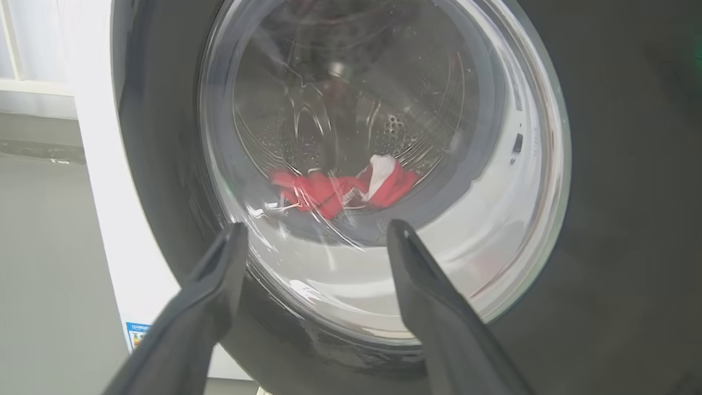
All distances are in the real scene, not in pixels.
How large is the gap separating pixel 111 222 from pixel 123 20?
249 millimetres

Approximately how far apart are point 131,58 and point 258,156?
0.644 ft

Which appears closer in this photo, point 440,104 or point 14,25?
point 440,104

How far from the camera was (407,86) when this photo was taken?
433 mm

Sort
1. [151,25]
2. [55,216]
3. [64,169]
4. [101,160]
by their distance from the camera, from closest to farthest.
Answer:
[151,25] < [101,160] < [55,216] < [64,169]

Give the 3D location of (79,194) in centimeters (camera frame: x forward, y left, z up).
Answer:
(99.3, 83.0, 0.9)

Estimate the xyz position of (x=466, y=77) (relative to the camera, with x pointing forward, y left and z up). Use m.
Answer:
(0.402, -0.127, 0.131)

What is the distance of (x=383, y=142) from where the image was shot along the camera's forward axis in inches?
18.85

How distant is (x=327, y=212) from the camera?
1.639 feet

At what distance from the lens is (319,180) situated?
493 mm

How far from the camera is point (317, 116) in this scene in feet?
1.498

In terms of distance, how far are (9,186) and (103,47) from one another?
1040mm

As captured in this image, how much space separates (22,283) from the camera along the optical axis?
2.244 ft

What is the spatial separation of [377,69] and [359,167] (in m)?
0.131

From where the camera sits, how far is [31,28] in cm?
101.4

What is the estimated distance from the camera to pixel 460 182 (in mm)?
445

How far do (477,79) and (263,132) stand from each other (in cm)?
26.2

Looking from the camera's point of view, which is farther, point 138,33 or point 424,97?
point 424,97

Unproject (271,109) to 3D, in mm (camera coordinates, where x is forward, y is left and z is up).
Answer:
(443, 101, 111)

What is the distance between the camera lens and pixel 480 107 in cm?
40.4

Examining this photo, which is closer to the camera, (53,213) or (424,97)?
(424,97)

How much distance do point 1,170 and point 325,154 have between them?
1.251 m

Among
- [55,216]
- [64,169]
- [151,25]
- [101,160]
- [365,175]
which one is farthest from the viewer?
[64,169]
